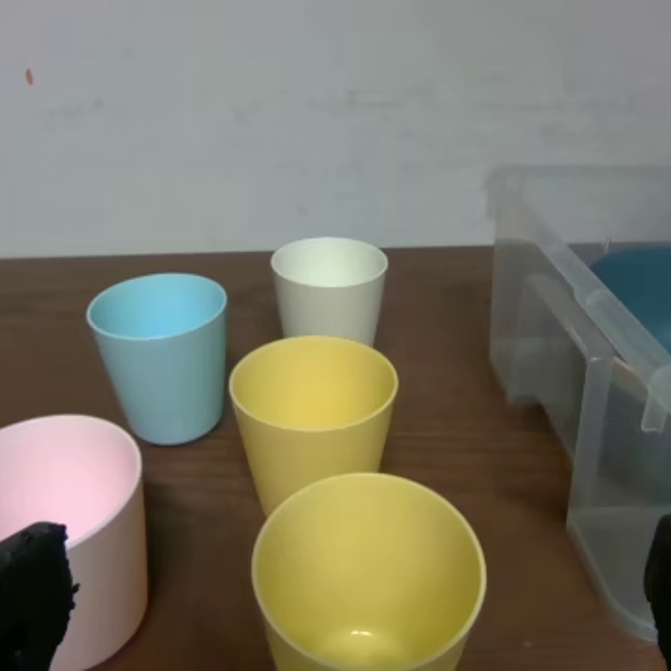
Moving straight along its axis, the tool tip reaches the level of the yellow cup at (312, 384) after 0.204 m.
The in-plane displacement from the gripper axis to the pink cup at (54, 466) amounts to 0.125 m to the left and 0.092 m down.
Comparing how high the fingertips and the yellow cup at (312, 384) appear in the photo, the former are lower.
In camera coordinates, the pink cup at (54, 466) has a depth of 0.259 m.
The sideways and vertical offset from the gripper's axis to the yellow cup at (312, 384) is 0.018 m to the left and 0.091 m down.
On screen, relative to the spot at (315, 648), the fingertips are higher.
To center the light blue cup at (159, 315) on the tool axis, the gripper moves 0.113 m to the left and 0.077 m down.
